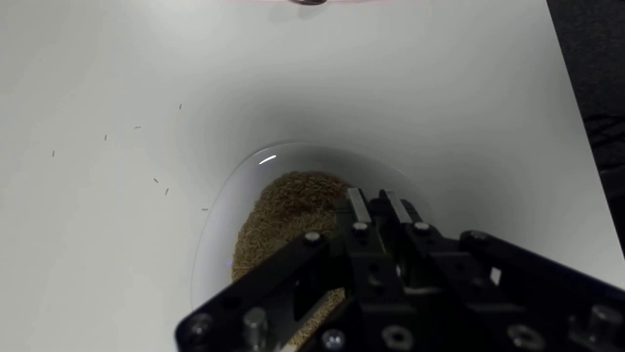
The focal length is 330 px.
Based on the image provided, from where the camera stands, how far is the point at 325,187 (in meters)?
0.33

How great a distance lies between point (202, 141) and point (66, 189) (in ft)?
0.54

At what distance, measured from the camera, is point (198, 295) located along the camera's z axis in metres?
0.33

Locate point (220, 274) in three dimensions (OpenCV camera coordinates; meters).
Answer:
(-0.087, 0.098, 0.332)

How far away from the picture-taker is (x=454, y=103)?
0.36 meters

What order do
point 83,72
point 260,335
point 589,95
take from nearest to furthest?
point 260,335 < point 83,72 < point 589,95

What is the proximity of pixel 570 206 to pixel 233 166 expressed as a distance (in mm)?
341

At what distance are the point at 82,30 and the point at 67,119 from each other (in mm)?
130

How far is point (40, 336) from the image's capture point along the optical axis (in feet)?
1.09

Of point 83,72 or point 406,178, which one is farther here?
point 83,72

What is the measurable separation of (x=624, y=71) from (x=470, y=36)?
1.21m

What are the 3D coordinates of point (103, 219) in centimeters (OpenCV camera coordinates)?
(-22.2, 4.8, 36.3)

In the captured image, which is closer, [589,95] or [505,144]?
[505,144]

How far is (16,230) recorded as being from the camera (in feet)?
1.21

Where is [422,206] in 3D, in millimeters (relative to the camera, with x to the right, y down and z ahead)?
(116, 31, 336)

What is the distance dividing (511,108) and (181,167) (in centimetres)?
36.5

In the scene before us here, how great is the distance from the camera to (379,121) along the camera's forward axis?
1.204ft

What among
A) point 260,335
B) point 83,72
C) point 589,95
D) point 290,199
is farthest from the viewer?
point 589,95

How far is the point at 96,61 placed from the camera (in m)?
0.42

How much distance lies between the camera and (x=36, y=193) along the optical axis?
38.0 cm

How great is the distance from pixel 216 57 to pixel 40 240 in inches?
11.16

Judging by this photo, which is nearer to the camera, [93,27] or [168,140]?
[168,140]

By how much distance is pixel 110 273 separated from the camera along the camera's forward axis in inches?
13.61
